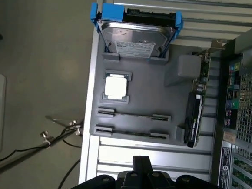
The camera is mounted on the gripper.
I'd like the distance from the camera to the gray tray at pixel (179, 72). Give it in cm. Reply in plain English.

Its depth is about 21.8 centimetres.

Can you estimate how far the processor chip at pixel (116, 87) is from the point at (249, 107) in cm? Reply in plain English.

Looks like 23.1 centimetres.

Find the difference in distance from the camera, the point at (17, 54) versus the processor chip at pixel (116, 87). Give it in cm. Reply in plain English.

I'd say 92.7 centimetres.

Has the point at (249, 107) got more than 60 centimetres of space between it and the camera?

no

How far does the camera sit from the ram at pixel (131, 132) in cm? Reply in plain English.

34.8 centimetres.

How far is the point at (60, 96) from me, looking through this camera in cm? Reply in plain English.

Roughly 122.8 centimetres from the viewpoint.

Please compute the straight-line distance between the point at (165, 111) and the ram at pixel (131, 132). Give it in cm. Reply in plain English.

The distance is about 8.2 centimetres.

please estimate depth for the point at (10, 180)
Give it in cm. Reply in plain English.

Approximately 121.8 centimetres.

